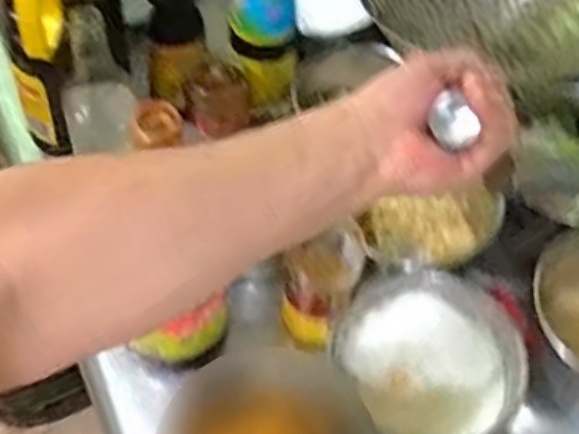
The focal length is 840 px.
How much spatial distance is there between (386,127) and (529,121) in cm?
38.3

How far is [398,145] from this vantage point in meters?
0.49

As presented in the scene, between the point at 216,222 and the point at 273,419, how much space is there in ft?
1.03

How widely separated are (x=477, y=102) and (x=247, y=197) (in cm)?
15.7

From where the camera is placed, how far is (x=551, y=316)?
2.596 feet

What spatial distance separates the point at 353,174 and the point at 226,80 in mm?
371

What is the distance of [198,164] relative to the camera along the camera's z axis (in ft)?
1.43

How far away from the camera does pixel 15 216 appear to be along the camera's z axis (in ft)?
1.25

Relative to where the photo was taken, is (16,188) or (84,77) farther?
(84,77)

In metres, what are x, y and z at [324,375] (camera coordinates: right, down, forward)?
(0.028, 0.131, 0.695)

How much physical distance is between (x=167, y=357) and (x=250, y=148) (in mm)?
315

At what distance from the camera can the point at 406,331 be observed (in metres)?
0.72

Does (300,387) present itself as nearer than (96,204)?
No

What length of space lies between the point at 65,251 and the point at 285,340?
0.43 metres

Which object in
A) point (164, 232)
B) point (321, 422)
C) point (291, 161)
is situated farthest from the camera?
point (321, 422)

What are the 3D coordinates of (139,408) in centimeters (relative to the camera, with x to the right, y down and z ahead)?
(-16.8, 21.5, 94.0)

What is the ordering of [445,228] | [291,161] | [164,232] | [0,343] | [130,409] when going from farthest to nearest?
[130,409], [445,228], [291,161], [164,232], [0,343]

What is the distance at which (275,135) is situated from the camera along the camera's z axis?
1.528 feet

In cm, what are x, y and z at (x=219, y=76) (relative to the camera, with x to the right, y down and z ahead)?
(-6.8, -13.7, 81.0)

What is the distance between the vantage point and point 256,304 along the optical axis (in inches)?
32.60

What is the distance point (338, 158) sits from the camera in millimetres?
466

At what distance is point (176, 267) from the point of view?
40.4 centimetres

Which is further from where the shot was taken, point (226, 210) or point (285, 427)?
point (285, 427)
